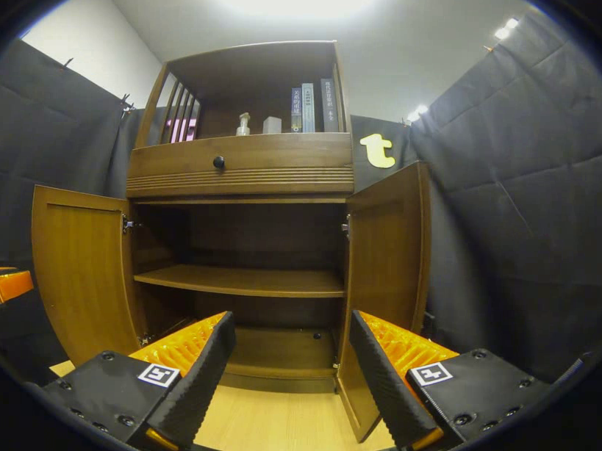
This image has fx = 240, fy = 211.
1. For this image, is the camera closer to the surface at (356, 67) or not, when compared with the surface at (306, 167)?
Nope
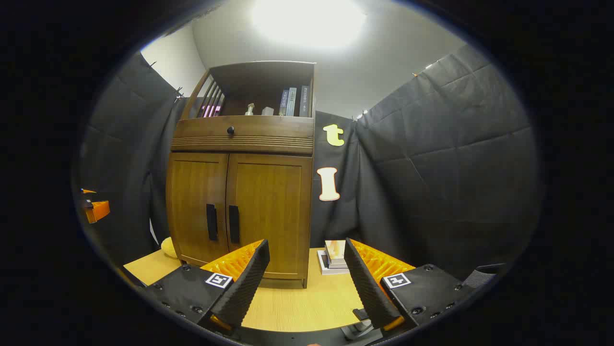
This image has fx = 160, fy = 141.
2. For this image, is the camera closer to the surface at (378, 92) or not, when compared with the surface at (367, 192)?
Nope
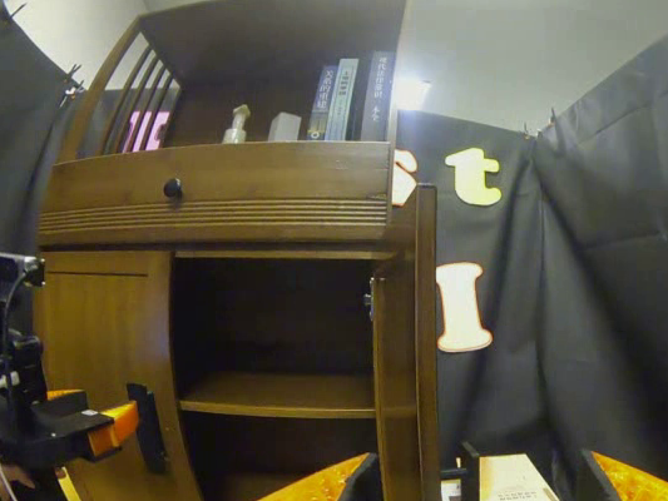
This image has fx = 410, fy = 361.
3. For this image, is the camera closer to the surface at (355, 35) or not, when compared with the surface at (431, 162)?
Yep
